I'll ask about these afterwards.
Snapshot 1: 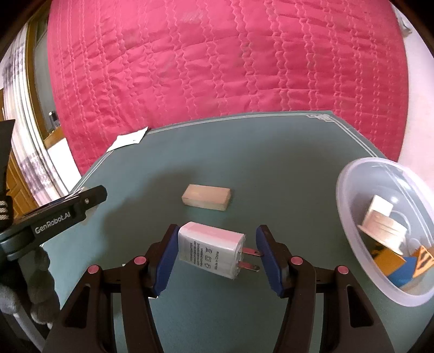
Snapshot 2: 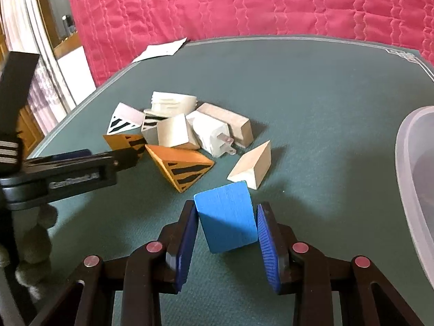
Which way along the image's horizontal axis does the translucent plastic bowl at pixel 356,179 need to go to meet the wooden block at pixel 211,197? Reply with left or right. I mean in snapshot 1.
Left.
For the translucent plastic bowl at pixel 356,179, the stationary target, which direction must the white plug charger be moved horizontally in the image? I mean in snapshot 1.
Right.
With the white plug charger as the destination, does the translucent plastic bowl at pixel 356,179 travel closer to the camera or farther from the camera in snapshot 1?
Closer.
